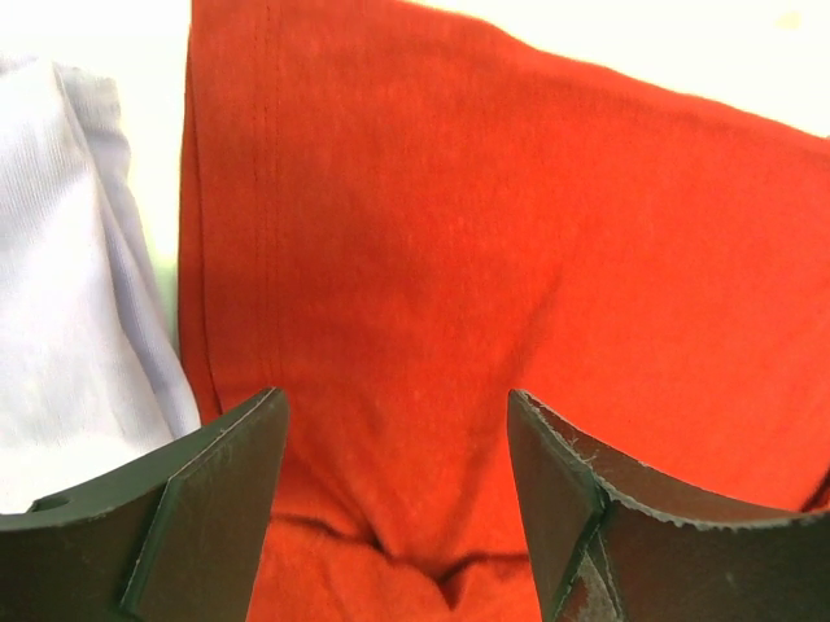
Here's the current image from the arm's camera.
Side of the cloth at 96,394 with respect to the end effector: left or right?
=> Left
